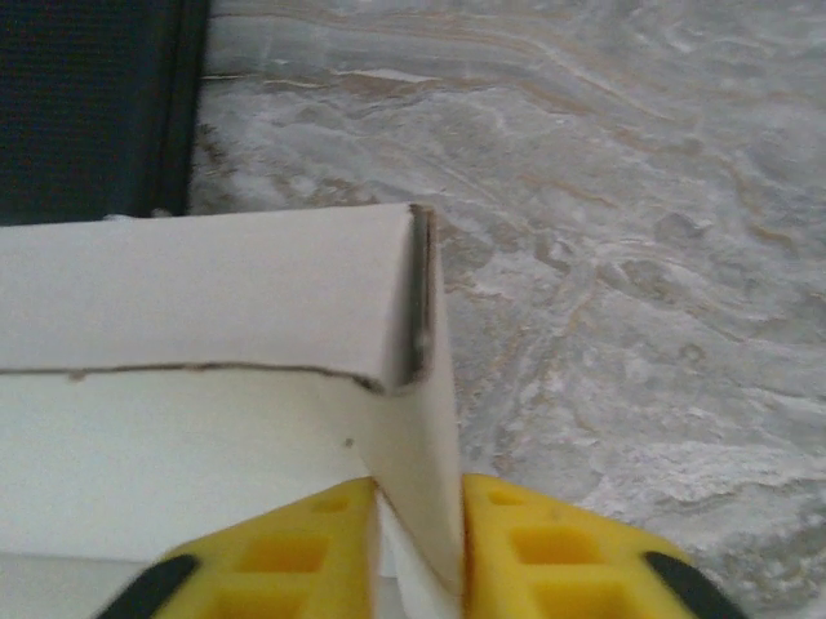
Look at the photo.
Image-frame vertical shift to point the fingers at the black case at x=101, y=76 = up
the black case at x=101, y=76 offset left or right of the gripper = left by 0.169 meters
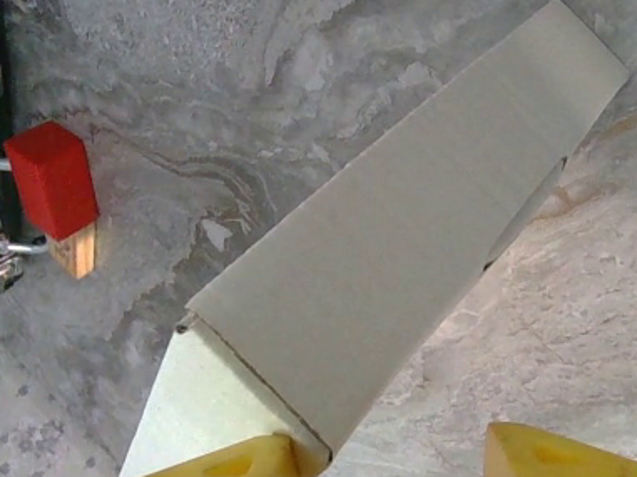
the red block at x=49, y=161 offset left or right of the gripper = left by 0.183 meters
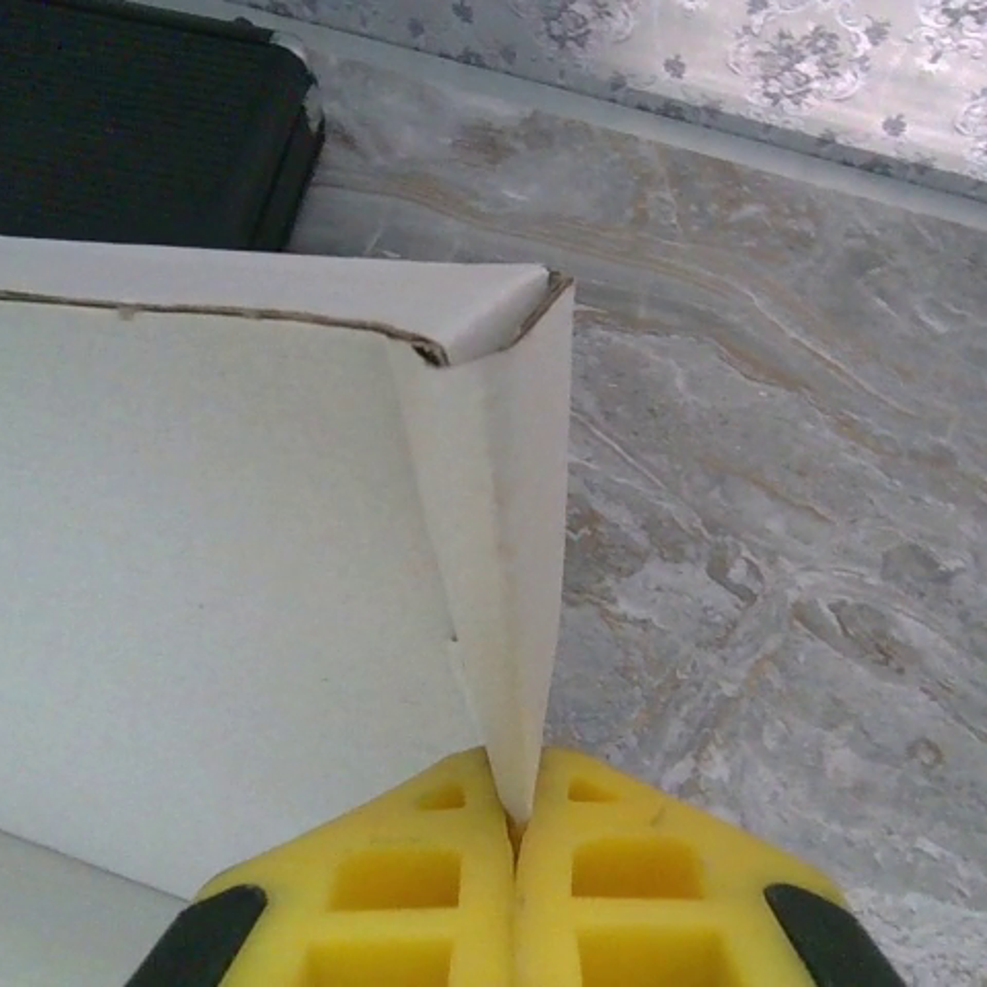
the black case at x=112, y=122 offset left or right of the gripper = left by 0.165 meters
